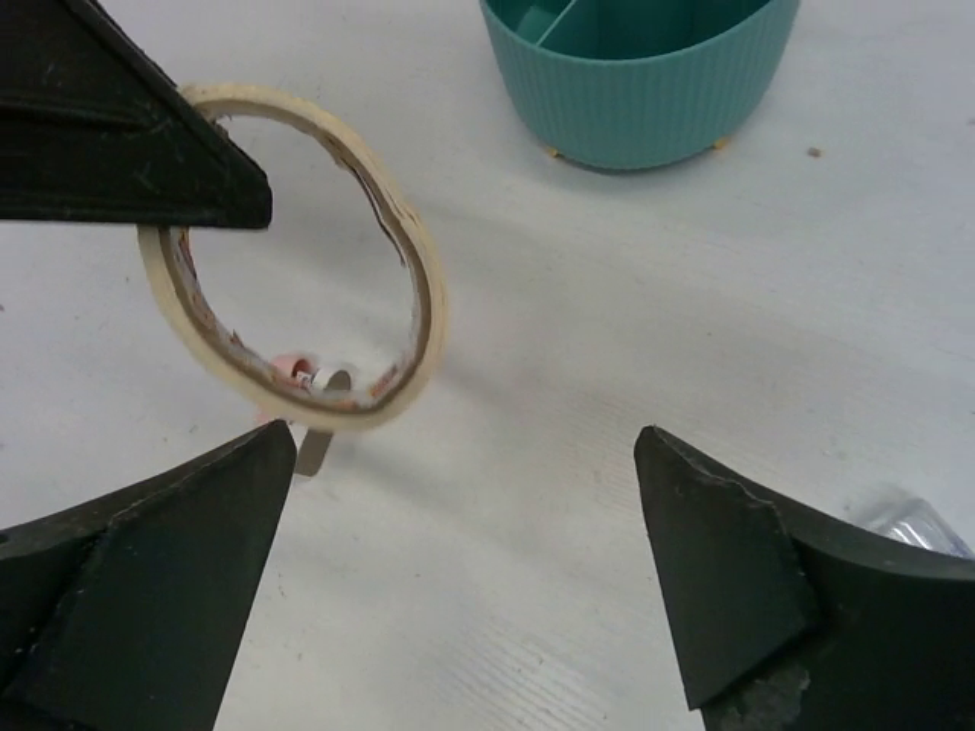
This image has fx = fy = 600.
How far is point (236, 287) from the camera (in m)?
0.372
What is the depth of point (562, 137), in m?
0.301
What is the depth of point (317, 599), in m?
0.302
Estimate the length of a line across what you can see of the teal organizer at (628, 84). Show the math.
True size ≈ 12.5 cm
Edges: (506, 85), (768, 85)
Size in pixels = 768 - 506 = 262 px
